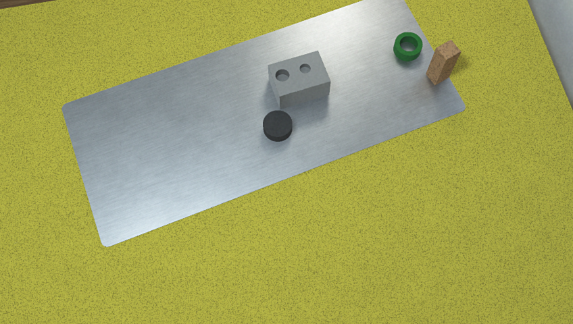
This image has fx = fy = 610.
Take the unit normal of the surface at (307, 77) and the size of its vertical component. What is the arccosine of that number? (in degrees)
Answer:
0 degrees
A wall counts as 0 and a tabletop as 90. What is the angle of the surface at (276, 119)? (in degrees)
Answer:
90 degrees
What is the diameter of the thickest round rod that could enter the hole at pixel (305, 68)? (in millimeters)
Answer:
19 millimeters
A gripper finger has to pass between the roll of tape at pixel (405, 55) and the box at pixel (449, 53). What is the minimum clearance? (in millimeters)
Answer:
34 millimeters
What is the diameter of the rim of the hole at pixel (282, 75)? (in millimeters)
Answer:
24 millimeters
